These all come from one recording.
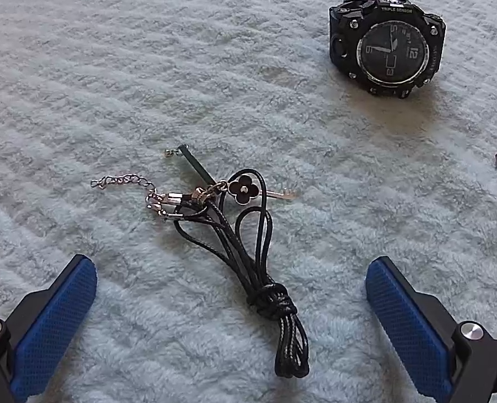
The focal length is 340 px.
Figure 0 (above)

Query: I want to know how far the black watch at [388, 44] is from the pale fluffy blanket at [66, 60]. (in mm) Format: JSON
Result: {"estimate_mm": 179}
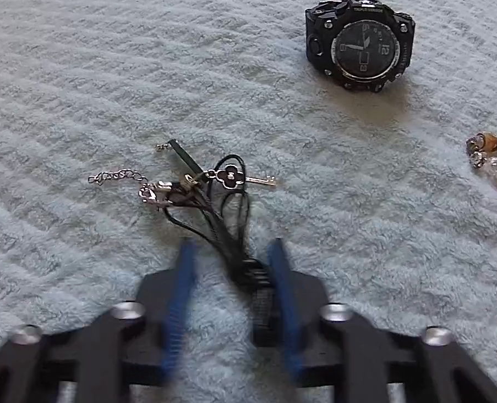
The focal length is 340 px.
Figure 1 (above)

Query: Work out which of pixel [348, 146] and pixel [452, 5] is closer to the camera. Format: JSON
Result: {"estimate": "pixel [348, 146]"}
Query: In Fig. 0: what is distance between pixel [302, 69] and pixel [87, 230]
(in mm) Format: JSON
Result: {"estimate_mm": 128}
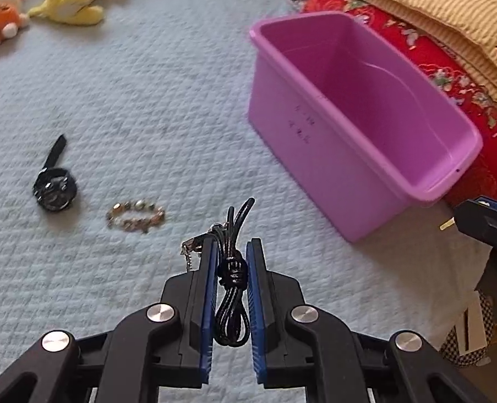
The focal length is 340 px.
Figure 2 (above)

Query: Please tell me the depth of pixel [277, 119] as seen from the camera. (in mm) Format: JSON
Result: {"estimate_mm": 517}
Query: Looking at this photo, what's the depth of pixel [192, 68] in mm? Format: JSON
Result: {"estimate_mm": 648}
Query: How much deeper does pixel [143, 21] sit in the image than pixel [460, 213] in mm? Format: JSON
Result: {"estimate_mm": 535}
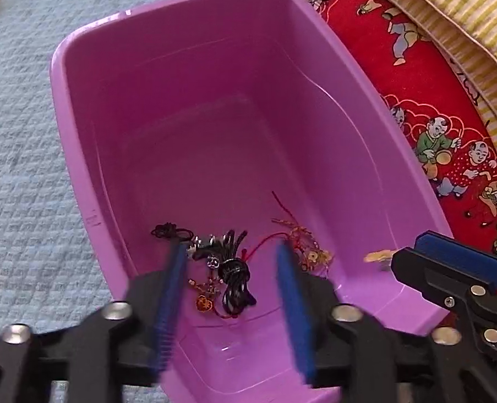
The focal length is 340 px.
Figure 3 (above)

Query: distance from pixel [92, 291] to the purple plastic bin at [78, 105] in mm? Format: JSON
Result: {"estimate_mm": 230}
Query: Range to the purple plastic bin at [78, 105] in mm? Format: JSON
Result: {"estimate_mm": 248}
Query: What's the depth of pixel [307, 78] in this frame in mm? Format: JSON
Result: {"estimate_mm": 340}
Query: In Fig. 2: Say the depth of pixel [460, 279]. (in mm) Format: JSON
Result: {"estimate_mm": 530}
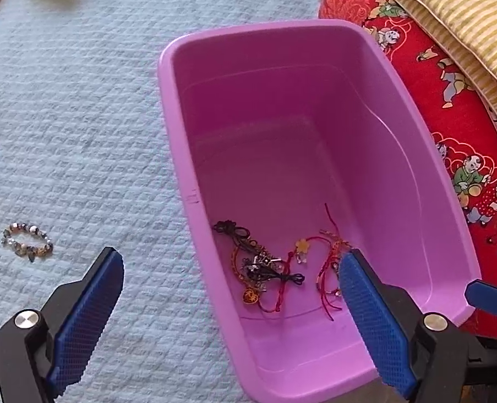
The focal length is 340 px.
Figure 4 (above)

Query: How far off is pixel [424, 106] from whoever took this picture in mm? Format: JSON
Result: {"estimate_mm": 357}
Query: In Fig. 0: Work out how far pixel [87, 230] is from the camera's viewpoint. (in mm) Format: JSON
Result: {"estimate_mm": 118}
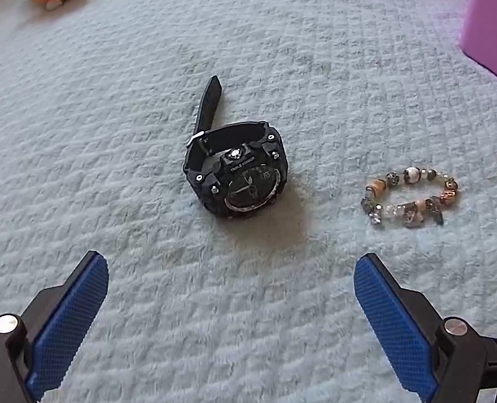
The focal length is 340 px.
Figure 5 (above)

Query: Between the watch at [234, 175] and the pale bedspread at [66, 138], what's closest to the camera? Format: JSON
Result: {"estimate": "watch"}
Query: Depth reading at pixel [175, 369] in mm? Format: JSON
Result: {"estimate_mm": 173}
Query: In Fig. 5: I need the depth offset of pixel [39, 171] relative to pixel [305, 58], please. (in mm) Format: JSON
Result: {"estimate_mm": -73}
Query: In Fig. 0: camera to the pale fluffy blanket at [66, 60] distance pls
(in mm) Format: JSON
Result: {"estimate_mm": 165}
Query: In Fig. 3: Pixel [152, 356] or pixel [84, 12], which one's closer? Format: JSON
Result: {"estimate": "pixel [152, 356]"}
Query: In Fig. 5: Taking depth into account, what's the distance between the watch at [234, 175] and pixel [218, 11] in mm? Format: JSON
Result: {"estimate_mm": 287}
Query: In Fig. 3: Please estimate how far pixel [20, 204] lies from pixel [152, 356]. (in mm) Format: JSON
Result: {"estimate_mm": 403}
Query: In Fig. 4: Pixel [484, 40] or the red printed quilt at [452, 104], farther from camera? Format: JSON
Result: {"estimate": "red printed quilt at [452, 104]"}
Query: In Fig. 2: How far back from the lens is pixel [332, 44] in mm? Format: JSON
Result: {"estimate_mm": 594}
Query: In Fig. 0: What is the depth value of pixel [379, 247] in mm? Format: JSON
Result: {"estimate_mm": 120}
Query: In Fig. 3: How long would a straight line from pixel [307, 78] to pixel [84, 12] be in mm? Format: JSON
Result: {"estimate_mm": 398}
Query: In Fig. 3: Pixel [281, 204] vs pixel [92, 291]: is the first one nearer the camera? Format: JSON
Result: {"estimate": false}
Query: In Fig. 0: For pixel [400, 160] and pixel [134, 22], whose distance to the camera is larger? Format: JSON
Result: {"estimate": "pixel [134, 22]"}
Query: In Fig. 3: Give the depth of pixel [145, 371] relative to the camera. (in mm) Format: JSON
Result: {"estimate_mm": 72}
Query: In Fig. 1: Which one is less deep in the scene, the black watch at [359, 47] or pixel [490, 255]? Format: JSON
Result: {"estimate": "pixel [490, 255]"}
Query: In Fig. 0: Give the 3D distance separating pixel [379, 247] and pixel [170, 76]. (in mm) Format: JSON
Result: {"estimate_mm": 126}
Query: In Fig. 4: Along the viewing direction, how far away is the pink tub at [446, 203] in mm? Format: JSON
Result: {"estimate_mm": 308}
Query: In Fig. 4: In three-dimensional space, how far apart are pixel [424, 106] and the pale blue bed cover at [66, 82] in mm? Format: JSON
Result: {"estimate_mm": 533}
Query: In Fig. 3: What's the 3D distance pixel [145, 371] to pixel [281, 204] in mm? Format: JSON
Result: {"estimate_mm": 369}
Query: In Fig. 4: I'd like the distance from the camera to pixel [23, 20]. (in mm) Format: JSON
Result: {"estimate_mm": 491}
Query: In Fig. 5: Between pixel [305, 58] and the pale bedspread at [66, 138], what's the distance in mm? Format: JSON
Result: {"estimate_mm": 243}
